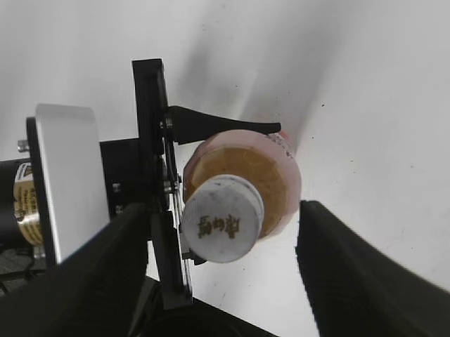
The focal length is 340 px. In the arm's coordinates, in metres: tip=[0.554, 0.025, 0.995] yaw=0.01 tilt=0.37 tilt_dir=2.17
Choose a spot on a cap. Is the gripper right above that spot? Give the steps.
Cap: at (221, 217)
Spot straight below the gripper: (223, 228)
Error right in the picture ~ 0.003 m
Error up in the picture ~ 0.010 m
Picture right, in the arm's axes = (cos(yaw), sin(yaw)) = (cos(0.01), sin(0.01)) = (1.000, 0.010)
Picture up, in the arm's axes = (-sin(yaw), cos(yaw)) = (-0.010, 1.000)
Move = error right * picture right + error up * picture up = 0.003 * (1.000, 0.010) + 0.010 * (-0.010, 1.000) = (0.003, 0.010) m
New position = tip + move = (0.554, 0.025) + (0.003, 0.010) = (0.557, 0.035) m
Distance to move = sqrt(0.003**2 + 0.010**2) = 0.010 m
Lined up (within 0.02 m)? 0.010 < 0.02, so yes
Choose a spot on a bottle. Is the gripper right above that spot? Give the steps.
Bottle: at (271, 173)
Spot straight below the gripper: (223, 228)
Error right in the picture ~ 0.016 m
Error up in the picture ~ 0.017 m
Picture right, in the arm's axes = (cos(yaw), sin(yaw)) = (cos(0.01), sin(0.01)) = (1.000, 0.010)
Picture up, in the arm's axes = (-sin(yaw), cos(yaw)) = (-0.010, 1.000)
Move = error right * picture right + error up * picture up = 0.016 * (1.000, 0.010) + 0.017 * (-0.010, 1.000) = (0.016, 0.017) m
New position = tip + move = (0.554, 0.025) + (0.016, 0.017) = (0.570, 0.042) m
Distance to move = sqrt(0.016**2 + 0.017**2) = 0.023 m
Lined up (within 0.02 m)? 0.023 >= 0.02, so no
